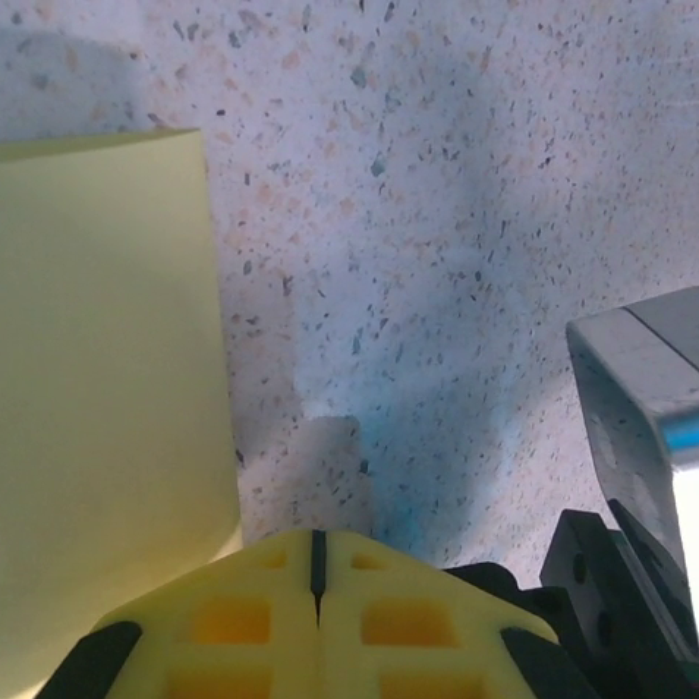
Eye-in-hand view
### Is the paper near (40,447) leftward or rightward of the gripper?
left

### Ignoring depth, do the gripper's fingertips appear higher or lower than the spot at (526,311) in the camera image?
lower

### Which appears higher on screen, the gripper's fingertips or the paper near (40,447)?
the paper near (40,447)

